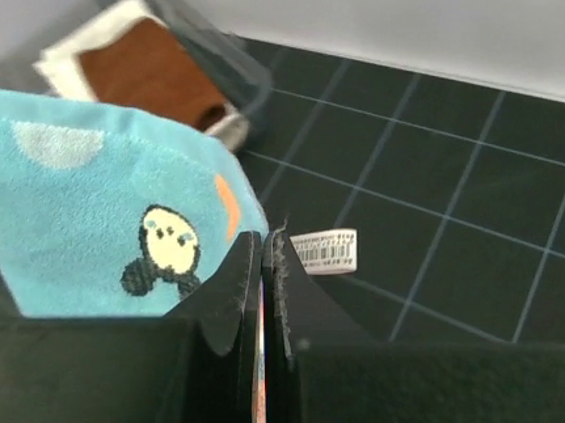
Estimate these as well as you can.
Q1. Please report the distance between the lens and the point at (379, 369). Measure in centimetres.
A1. 3.3cm

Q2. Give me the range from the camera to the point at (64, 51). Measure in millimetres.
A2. 799mm

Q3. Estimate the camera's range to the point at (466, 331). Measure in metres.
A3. 0.509m

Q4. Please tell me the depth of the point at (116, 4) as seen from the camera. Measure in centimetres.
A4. 85.6cm

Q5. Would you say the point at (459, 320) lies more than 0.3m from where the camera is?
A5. yes

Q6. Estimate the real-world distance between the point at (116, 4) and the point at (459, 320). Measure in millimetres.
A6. 737mm

